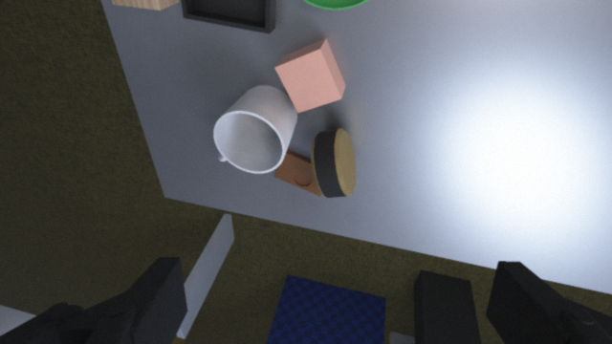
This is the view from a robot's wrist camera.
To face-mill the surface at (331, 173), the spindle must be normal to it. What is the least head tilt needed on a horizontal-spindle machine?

69°.

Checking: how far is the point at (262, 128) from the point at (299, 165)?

7.5 centimeters.

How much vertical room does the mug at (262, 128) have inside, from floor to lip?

6.9 centimeters.

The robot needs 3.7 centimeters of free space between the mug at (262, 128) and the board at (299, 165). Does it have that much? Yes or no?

No.

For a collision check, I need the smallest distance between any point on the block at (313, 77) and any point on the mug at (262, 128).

1.4 centimeters.

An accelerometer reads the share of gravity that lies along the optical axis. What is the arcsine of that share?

48°.

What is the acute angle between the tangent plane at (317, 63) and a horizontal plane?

0°.

